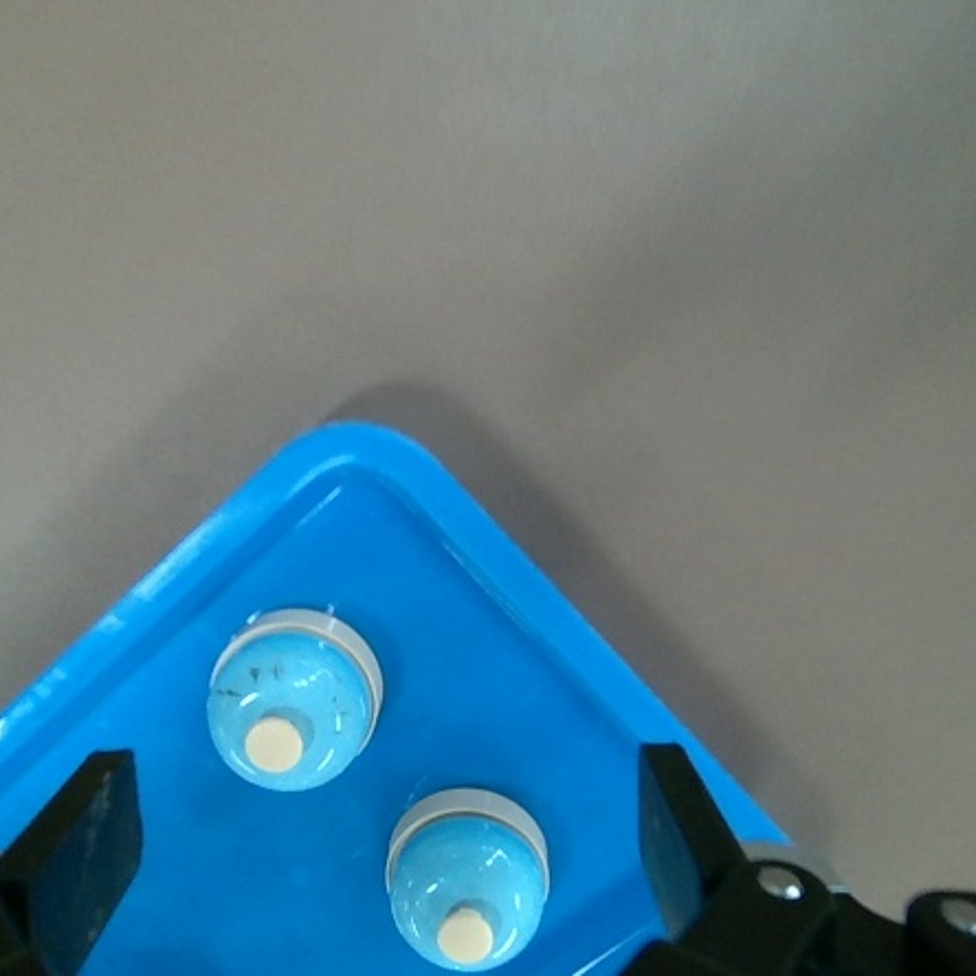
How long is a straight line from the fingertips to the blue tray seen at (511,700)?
0.171 m
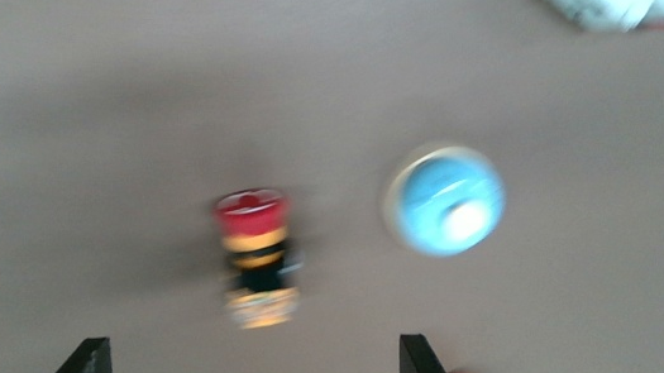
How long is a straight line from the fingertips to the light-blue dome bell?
0.146 m
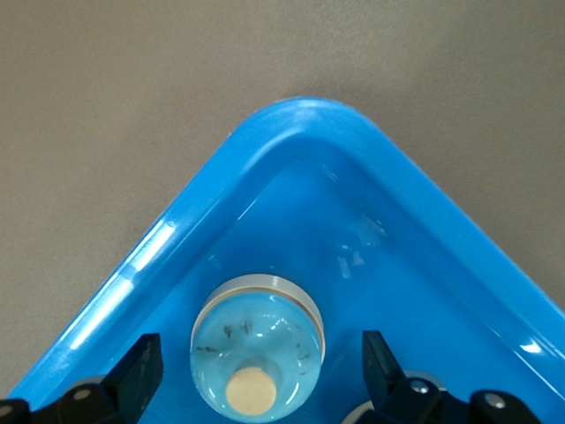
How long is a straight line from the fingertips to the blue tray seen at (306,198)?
0.070 m
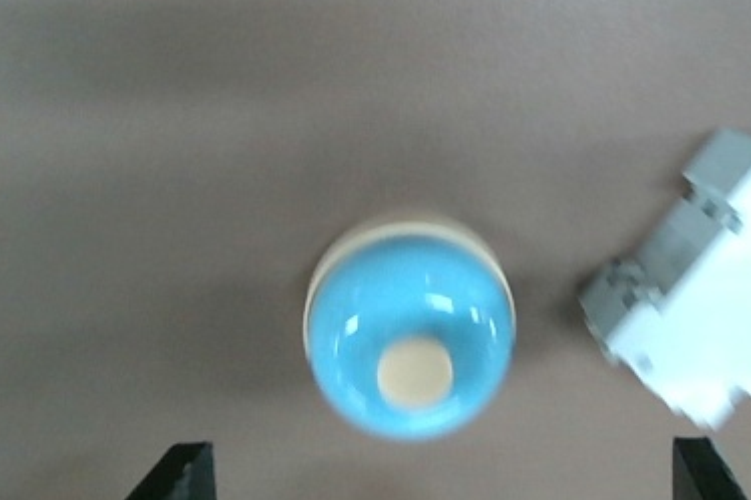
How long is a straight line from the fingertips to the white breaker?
0.099 m
